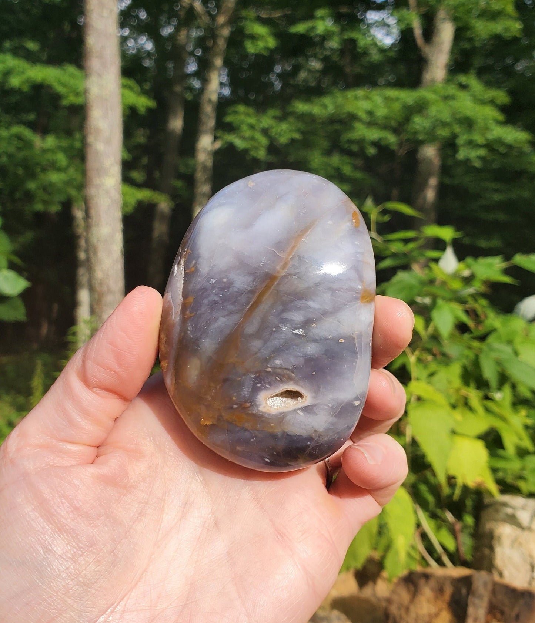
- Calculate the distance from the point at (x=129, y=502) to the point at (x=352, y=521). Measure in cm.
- Approx. 8.1 centimetres.
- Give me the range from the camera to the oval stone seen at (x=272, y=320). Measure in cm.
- Approx. 18.9 centimetres.
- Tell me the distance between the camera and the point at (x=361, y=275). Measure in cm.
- Approx. 19.4 centimetres.
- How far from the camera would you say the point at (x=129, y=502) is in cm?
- Approx. 20.0 centimetres.
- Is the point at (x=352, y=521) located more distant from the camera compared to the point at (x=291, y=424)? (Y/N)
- Y.
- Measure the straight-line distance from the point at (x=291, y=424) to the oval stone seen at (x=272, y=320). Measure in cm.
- Approx. 3.2 centimetres.
